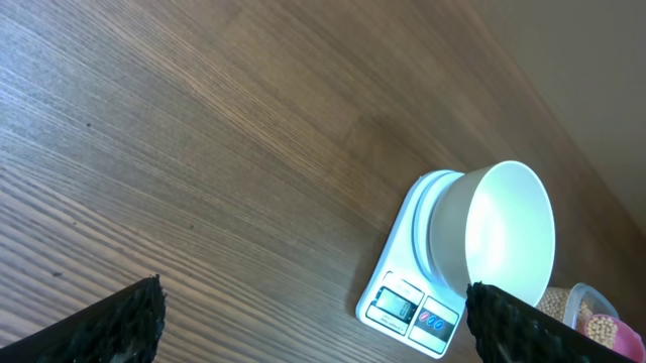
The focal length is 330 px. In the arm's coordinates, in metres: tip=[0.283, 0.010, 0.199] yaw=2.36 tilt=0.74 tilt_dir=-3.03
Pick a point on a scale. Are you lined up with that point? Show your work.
Scale: at (409, 307)
Spot straight below the gripper: (198, 240)
Offset right in the picture ~ 0.230 m
Offset up in the picture ~ -0.081 m
Picture right, in the arm's axes = (cos(yaw), sin(yaw)) = (cos(2.36), sin(2.36)) = (-0.710, 0.704)
Picture up, in the arm's axes = (-sin(yaw), cos(yaw)) = (-0.704, -0.710)
Move = offset right * picture right + offset up * picture up = 0.230 * (-0.710, 0.704) + (-0.081) * (-0.704, -0.710) = (-0.106, 0.219) m
Goal = tip + move = (0.283, 0.010) + (-0.106, 0.219) = (0.177, 0.229) m
Length of the move = sqrt((-0.106)**2 + 0.219**2) = 0.243 m
Lined up (within 0.02 m)? 0.243 >= 0.02, so no
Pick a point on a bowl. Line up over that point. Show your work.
Bowl: at (492, 218)
Spot straight below the gripper: (198, 240)
Offset right in the picture ~ 0.349 m
Offset up in the picture ~ 0.020 m
Picture right, in the arm's axes = (cos(yaw), sin(yaw)) = (cos(2.36), sin(2.36)) = (-0.710, 0.704)
Picture up, in the arm's axes = (-sin(yaw), cos(yaw)) = (-0.704, -0.710)
Move = offset right * picture right + offset up * picture up = 0.349 * (-0.710, 0.704) + 0.020 * (-0.704, -0.710) = (-0.262, 0.231) m
Goal = tip + move = (0.283, 0.010) + (-0.262, 0.231) = (0.021, 0.241) m
Length of the move = sqrt((-0.262)**2 + 0.231**2) = 0.349 m
Already lined up (within 0.02 m)? 0.349 >= 0.02, so no
